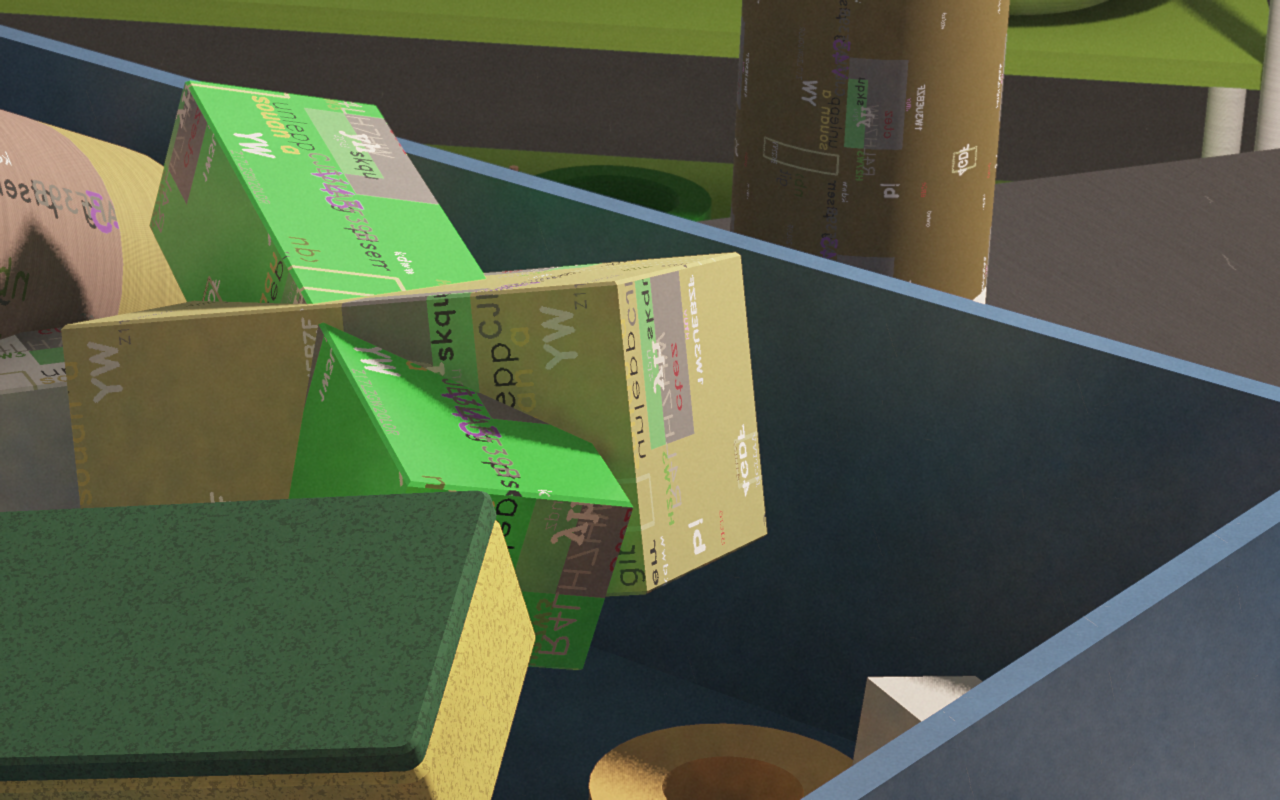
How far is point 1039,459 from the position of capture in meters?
0.867

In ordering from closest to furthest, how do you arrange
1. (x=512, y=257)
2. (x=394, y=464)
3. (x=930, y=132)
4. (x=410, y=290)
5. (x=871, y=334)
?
(x=394, y=464)
(x=410, y=290)
(x=871, y=334)
(x=512, y=257)
(x=930, y=132)

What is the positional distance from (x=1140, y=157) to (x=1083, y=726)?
2.769 meters

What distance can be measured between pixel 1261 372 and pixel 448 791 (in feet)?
1.813

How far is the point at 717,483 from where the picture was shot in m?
0.830

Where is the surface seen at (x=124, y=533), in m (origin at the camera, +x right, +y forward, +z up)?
(-0.097, 0.718, -0.025)

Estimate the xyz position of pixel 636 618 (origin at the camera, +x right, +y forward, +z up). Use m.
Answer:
(-0.001, 0.954, -0.055)

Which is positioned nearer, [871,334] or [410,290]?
[410,290]

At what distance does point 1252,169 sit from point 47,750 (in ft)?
2.505

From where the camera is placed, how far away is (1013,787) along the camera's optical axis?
2.287 ft

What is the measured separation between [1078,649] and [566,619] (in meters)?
0.116

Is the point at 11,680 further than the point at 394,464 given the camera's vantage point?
No

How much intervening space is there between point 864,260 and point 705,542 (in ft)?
0.896

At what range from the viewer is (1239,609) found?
76.0 cm

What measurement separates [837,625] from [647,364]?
5.76 inches

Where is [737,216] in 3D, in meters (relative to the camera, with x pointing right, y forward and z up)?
(0.028, 1.103, 0.053)

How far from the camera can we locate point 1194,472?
843 millimetres

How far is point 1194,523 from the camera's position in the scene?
0.847 metres

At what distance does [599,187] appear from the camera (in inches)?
86.36

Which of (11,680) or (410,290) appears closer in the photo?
(11,680)

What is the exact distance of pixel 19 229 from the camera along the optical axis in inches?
35.39

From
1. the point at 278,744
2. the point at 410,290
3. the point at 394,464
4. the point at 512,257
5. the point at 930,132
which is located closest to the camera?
the point at 278,744

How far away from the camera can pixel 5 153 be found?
0.907 metres
